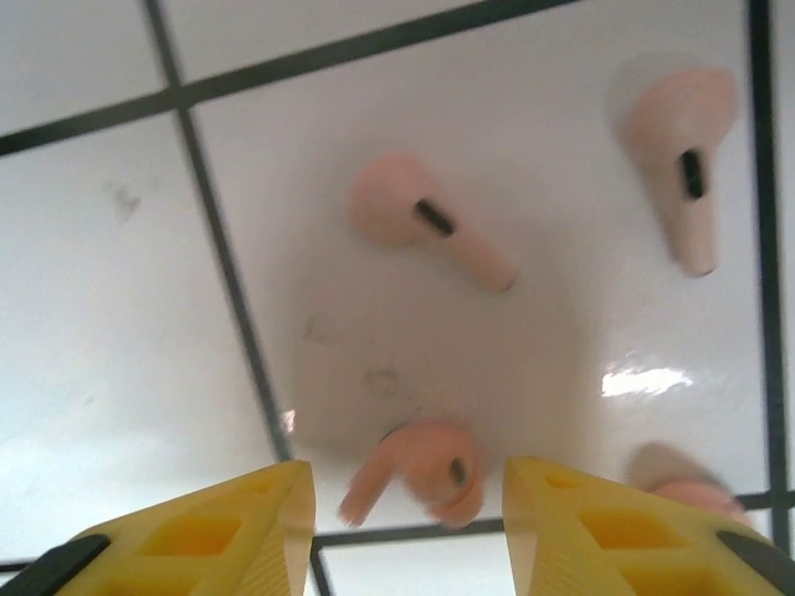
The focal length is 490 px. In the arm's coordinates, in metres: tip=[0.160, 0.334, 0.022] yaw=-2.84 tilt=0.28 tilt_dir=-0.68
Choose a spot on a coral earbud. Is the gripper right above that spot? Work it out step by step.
Coral earbud: at (429, 469)
Where the gripper would land: (412, 466)
Offset right in the picture ≈ 0.004 m
Offset up in the picture ≈ -0.001 m
Picture right, in the arm's axes = (cos(yaw), sin(yaw)) = (cos(-2.84), sin(-2.84)) = (-0.955, -0.297)
Picture up, in the arm's axes = (-sin(yaw), cos(yaw)) = (0.297, -0.955)
Move = offset right * picture right + offset up * picture up = 0.004 * (-0.955, -0.297) + (-0.001) * (0.297, -0.955) = (-0.004, 0.000) m
Goal = tip + move = (0.160, 0.334) + (-0.004, 0.000) = (0.156, 0.334) m
Distance to move = sqrt((-0.004)^2 + 0.000^2) = 0.004 m
Lined up (within 0.02 m)? 0.004 < 0.02, so yes
